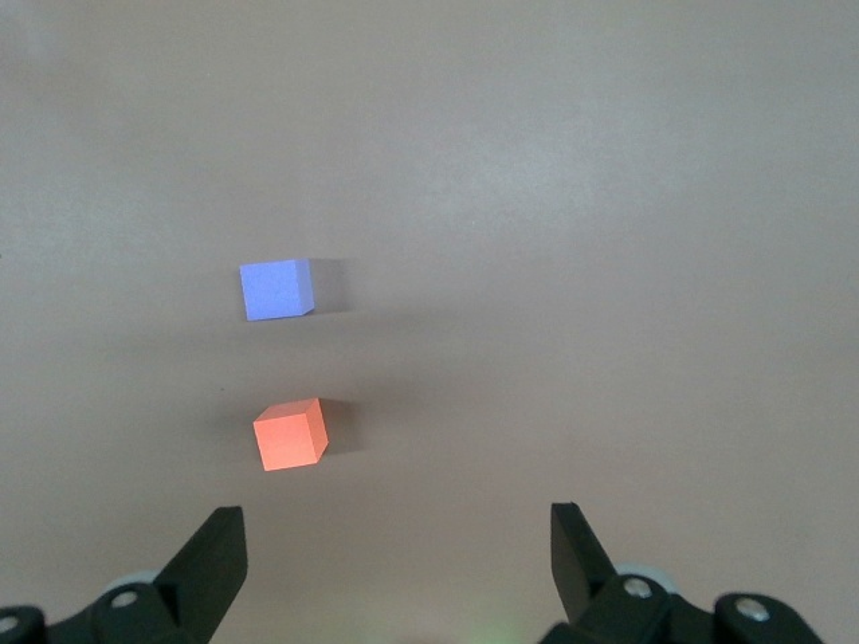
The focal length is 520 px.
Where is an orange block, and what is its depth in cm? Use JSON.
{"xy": [290, 428], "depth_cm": 58.0}
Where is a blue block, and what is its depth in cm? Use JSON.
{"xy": [275, 287], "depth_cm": 54.9}
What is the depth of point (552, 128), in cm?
57.6
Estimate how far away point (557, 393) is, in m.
0.63
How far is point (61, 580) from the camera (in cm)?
68.9
